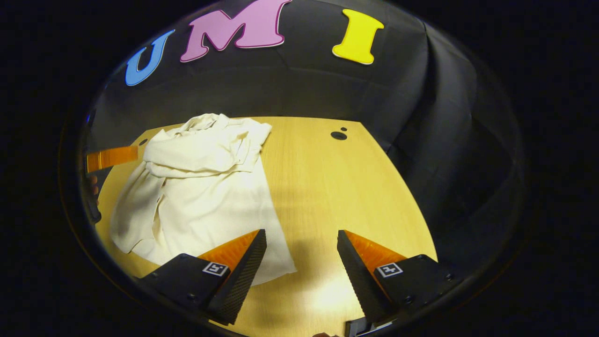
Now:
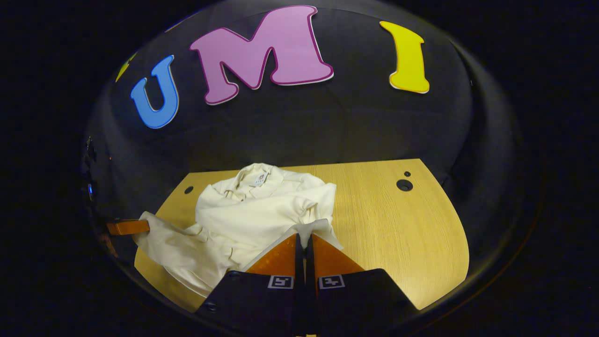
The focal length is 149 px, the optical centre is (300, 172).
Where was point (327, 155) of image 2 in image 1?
[269, 108]
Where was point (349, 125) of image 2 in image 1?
[290, 82]
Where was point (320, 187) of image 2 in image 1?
[256, 125]
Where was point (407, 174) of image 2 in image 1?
[343, 129]
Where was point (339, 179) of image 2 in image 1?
[276, 126]
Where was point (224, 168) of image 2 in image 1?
[179, 122]
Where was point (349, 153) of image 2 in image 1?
[290, 107]
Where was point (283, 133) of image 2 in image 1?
[234, 85]
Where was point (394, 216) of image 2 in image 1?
[323, 155]
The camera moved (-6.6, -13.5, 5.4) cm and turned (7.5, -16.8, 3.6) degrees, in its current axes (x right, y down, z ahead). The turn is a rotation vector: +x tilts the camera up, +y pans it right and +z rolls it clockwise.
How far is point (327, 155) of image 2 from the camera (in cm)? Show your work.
Same point in image 1: (269, 108)
Lens distortion: too large to triangulate
Estimated depth: about 50.2 cm
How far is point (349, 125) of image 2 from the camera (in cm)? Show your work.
Same point in image 1: (290, 82)
Lens distortion: too large to triangulate
Estimated depth: about 40.3 cm
